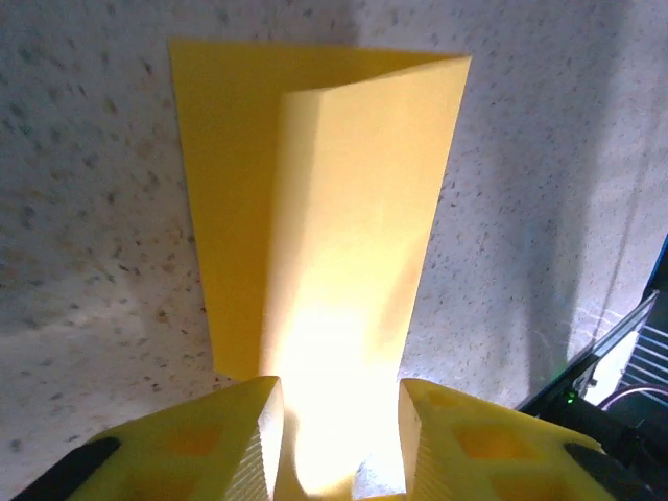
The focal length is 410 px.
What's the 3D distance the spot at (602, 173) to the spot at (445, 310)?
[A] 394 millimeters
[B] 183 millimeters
[B] 183 millimeters
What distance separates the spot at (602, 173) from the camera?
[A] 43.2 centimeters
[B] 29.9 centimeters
[B] 29.9 centimeters
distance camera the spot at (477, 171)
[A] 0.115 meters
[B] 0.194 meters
[B] 0.194 meters
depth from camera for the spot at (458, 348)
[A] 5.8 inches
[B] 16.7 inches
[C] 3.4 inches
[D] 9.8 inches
[D] 9.8 inches
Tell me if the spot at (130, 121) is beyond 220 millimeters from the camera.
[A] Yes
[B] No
[B] No
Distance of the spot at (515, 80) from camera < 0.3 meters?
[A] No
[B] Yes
[B] Yes
